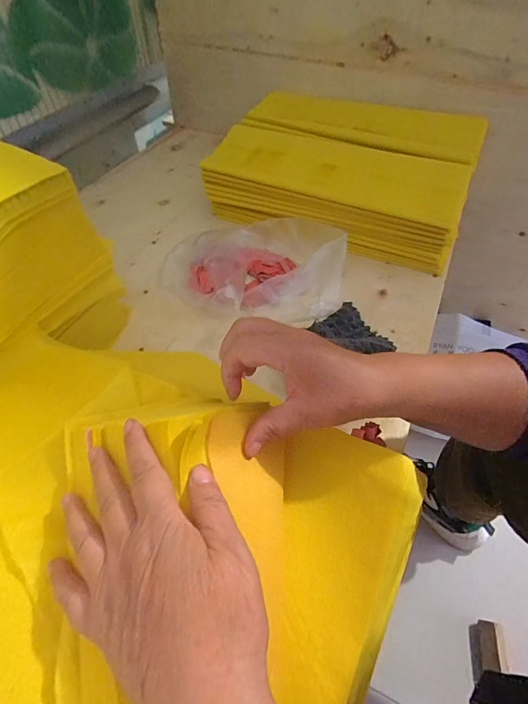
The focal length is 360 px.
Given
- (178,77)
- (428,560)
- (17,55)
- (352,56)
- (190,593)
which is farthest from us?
(178,77)

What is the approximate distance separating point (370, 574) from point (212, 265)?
0.35 metres

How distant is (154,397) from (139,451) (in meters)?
0.08

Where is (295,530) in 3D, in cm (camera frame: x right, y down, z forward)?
(2.4, 13.9, 28.2)

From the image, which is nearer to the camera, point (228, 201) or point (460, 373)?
point (460, 373)

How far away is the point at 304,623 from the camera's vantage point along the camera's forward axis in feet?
0.82

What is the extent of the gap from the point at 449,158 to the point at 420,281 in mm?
172

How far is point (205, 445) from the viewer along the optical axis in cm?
23.2

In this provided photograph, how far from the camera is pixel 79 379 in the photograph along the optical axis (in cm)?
30.9

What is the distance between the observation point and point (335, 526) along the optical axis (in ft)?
0.90

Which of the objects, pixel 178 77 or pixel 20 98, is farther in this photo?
pixel 178 77

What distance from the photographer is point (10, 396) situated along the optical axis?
0.30m

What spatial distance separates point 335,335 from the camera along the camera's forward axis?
1.442ft

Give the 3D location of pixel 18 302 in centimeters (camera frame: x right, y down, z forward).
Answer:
(-20.8, -4.2, 30.5)

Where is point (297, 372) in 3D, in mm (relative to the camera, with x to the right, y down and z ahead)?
(22, 14, 244)

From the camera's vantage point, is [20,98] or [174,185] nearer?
[20,98]

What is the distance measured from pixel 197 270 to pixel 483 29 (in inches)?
21.69

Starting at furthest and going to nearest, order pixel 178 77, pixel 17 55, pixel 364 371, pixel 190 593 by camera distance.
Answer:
pixel 178 77, pixel 17 55, pixel 364 371, pixel 190 593

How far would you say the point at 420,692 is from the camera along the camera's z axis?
57.7 centimetres

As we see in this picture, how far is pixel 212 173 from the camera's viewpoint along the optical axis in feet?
1.76

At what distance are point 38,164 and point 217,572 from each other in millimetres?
322

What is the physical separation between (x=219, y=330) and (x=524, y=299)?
2.287 feet

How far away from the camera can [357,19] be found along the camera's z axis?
592 mm
